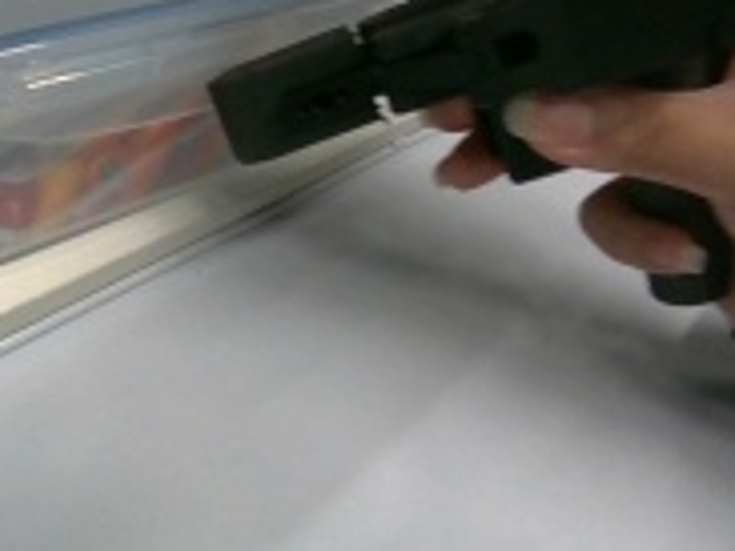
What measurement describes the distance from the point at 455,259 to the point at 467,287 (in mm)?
15

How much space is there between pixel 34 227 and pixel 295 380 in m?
0.09

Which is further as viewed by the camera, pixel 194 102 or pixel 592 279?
pixel 592 279

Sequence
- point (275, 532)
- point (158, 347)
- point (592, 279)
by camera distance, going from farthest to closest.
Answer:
point (592, 279) > point (158, 347) > point (275, 532)

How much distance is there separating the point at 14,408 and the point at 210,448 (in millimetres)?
50

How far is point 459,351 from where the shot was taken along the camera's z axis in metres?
0.28

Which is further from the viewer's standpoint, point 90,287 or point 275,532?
point 90,287

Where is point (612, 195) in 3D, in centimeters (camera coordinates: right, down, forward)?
(7.8, -2.6, 29.6)

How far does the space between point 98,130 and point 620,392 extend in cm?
18.5

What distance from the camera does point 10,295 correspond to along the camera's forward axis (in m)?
0.23

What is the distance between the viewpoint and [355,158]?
348 millimetres

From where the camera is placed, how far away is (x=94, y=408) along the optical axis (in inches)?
8.47

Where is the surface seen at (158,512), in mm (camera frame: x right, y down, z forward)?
(-49, 56, 200)

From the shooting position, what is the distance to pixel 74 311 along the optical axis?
0.23m

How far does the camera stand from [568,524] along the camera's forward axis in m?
0.24

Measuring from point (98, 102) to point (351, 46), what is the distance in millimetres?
73

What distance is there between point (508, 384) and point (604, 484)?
0.04m

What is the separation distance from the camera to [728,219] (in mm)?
276

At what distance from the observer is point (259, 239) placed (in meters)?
0.29

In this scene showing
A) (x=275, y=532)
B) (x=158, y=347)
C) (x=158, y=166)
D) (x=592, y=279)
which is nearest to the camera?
(x=275, y=532)

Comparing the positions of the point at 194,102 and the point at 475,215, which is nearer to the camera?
the point at 194,102

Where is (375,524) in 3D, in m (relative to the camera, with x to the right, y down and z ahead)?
(0.001, 0.062, 0.221)

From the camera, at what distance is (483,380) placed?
0.912 feet
